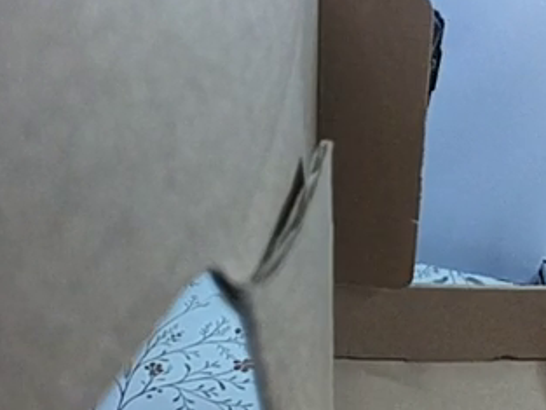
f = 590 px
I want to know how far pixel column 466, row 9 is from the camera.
About 64.6 cm
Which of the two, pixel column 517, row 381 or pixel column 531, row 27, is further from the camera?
Pixel column 531, row 27
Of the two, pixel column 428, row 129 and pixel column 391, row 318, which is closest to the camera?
Pixel column 391, row 318
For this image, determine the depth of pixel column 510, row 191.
About 71.1 cm
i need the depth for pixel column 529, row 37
About 63.7 cm
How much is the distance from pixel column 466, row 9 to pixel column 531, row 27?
About 8.1 cm
